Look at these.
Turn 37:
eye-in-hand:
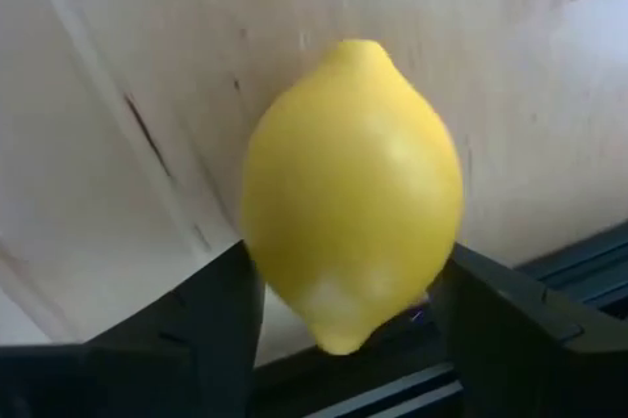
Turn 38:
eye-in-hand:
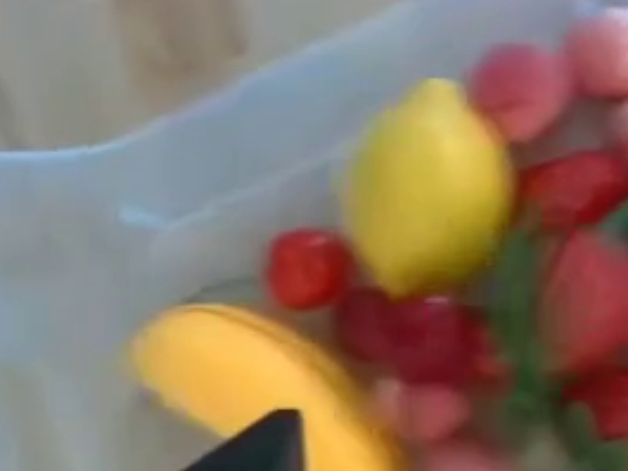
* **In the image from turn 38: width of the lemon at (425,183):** 4.7 cm
